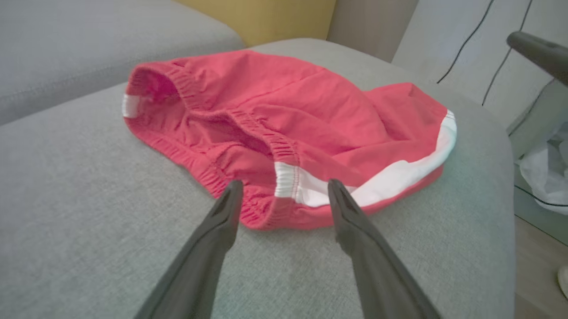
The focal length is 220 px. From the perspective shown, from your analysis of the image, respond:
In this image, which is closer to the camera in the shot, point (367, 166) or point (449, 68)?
point (367, 166)

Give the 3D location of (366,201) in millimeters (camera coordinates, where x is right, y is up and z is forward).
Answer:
(56, -22, 148)

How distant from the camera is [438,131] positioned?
249 millimetres

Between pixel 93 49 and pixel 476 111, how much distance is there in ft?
2.249

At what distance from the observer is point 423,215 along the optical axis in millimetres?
184

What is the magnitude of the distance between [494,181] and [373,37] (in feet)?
2.078

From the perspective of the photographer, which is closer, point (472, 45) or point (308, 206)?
point (308, 206)

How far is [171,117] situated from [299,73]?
0.418ft

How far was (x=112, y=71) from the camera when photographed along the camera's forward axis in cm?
37.2

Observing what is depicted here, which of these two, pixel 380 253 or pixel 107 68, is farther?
pixel 107 68

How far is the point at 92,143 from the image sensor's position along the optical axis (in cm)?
17.9

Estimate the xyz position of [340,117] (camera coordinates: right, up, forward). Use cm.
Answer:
(5.3, 5.0, 20.5)

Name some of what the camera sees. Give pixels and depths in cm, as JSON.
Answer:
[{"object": "garment", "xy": [288, 110], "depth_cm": 18.1}]

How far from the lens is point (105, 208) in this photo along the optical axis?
0.462 feet

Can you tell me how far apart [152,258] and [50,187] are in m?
0.100

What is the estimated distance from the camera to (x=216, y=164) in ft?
0.523

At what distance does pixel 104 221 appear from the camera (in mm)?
134

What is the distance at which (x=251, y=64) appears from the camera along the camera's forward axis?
20.5 centimetres
